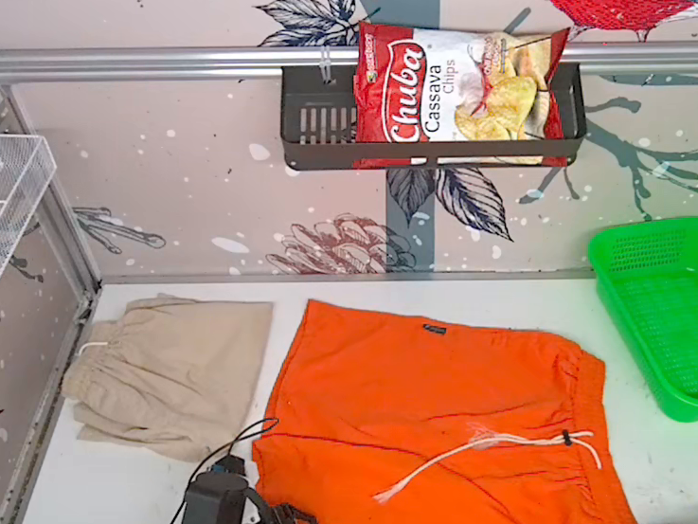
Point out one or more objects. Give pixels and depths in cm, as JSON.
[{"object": "green plastic basket", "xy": [681, 297], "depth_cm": 121.0}]
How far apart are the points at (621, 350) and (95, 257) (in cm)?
93.2
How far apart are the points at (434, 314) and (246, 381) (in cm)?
34.2
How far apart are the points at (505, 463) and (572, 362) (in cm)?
20.5
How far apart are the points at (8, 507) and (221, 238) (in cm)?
54.2
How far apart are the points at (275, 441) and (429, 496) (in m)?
0.235
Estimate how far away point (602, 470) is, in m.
0.970
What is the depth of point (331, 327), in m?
1.153
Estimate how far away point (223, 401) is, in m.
1.049
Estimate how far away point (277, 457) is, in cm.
98.2
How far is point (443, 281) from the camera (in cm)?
126.5
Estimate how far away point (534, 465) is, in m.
0.988
